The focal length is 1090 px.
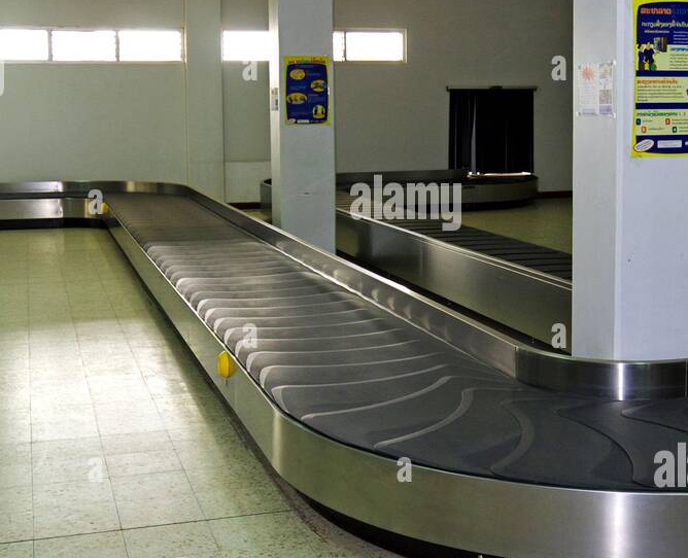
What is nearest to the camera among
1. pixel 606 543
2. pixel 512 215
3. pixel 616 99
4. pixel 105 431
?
pixel 606 543

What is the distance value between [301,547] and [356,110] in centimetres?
1530

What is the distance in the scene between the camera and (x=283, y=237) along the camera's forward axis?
34.3ft

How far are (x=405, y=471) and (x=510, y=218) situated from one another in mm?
13058

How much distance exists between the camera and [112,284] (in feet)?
36.9

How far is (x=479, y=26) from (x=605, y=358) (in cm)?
1554

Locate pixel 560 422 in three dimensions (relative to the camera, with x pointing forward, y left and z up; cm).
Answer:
(440, -88, -58)

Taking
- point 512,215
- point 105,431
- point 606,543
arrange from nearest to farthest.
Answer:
1. point 606,543
2. point 105,431
3. point 512,215

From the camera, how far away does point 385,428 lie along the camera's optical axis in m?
4.39

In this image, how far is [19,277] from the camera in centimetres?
1182

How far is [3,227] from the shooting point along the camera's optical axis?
1704cm

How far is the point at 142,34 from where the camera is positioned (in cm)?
1820

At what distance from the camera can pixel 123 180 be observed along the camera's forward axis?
18.0 meters

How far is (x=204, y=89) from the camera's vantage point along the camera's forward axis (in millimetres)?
18432

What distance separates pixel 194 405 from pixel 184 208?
28.3 ft

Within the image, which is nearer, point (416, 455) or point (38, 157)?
point (416, 455)

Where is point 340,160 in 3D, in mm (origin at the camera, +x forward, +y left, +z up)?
(19300, 58, 2108)

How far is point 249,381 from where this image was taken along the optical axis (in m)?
5.31

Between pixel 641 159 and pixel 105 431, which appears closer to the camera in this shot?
pixel 641 159

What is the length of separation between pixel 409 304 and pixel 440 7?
13.5 meters

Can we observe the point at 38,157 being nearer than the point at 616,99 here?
No

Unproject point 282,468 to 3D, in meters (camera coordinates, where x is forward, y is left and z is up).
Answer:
(4.69, 0.26, -0.81)

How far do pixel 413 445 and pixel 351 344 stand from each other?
6.26ft
